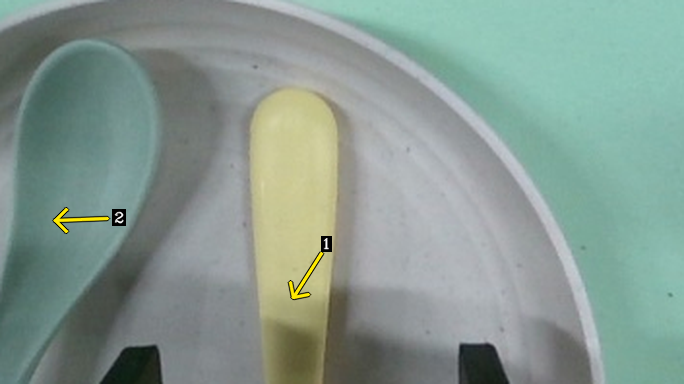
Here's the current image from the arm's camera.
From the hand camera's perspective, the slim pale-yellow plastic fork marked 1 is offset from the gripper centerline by 8 millimetres up.
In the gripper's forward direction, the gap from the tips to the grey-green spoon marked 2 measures 25 millimetres.
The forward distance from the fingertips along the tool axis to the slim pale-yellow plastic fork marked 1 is 25 millimetres.
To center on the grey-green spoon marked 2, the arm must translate left.
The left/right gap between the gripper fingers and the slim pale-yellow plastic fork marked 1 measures 5 millimetres left.
